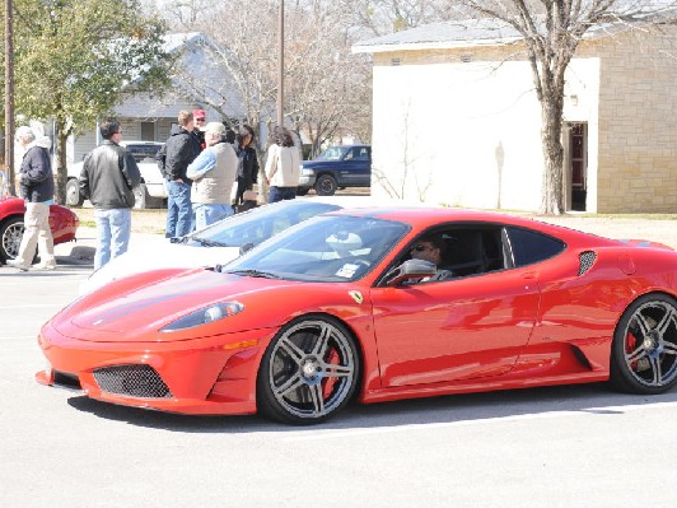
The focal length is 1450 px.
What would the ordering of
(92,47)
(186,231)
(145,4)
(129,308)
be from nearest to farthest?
(129,308) < (186,231) < (92,47) < (145,4)

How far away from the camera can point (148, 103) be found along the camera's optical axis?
54338 millimetres

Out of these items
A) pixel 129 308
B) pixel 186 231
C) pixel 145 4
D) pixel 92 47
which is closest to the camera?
pixel 129 308

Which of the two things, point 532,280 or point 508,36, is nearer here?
point 532,280

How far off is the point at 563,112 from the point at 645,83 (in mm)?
2114

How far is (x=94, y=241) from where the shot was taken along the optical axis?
75.4 feet

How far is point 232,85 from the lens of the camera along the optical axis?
164 ft

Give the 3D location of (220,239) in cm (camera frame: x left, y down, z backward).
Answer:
(96, -11, -1186)

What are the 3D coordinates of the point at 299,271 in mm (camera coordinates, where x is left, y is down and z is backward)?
(232, 106, -8649)

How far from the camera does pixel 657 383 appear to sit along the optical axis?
9329 millimetres

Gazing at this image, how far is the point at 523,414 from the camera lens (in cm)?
862

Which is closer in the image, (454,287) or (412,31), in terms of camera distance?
(454,287)

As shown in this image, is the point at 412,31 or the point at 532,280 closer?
the point at 532,280

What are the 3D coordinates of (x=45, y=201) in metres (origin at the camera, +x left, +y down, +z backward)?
(3.64, -0.65, -17.98)

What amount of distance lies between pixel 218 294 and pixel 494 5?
30.8 metres

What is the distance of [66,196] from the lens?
39245mm

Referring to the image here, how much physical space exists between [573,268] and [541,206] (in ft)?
84.3

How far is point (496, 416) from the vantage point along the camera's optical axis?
8.52 metres

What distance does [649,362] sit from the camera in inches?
368

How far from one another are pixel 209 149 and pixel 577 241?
7371 millimetres

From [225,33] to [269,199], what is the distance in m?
31.8

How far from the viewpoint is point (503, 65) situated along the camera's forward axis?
37735 millimetres

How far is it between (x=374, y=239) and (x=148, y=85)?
30.7 m
